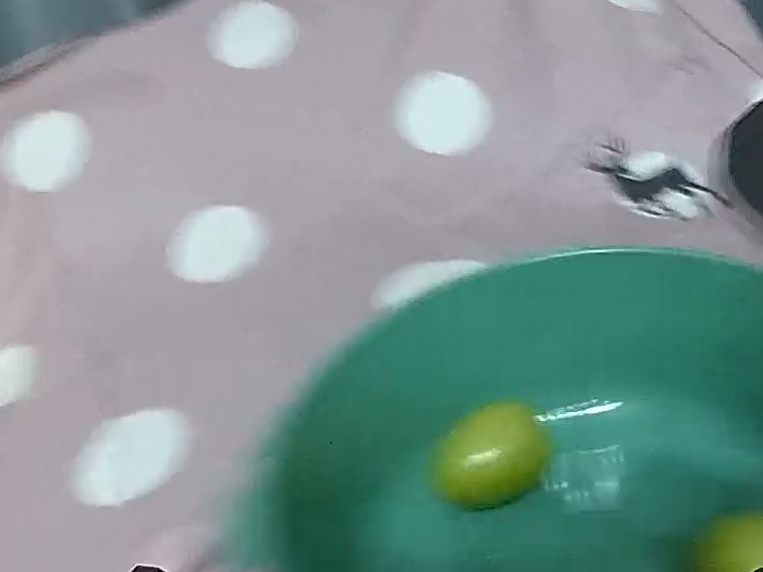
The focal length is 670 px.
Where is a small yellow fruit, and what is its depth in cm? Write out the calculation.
Position in the image: (494, 454)
Endpoints: (433, 485), (544, 430)
Apparent size = √((544 − 433)² + (485 − 430)²) = 124 px
True size ≈ 4.9 cm
Depth = focal length × true size / apparent size = 670 × 4.9 / 124 = 26.5 cm
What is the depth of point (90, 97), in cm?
45.9
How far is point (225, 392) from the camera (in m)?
0.358
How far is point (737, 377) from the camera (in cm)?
25.6
